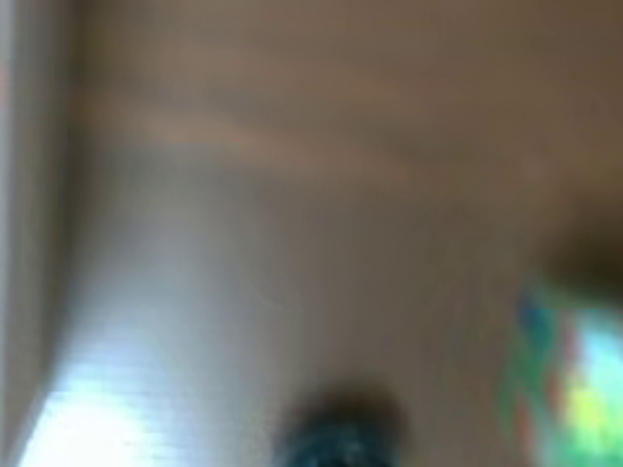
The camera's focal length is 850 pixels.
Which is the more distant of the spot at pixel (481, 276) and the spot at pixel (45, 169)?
The spot at pixel (481, 276)
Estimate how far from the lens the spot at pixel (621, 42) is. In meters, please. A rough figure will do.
~0.32m
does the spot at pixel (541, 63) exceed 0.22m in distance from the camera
Yes
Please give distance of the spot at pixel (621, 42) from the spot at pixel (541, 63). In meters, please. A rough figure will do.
~0.03m
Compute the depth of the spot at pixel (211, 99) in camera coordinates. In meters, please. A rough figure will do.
~0.31m
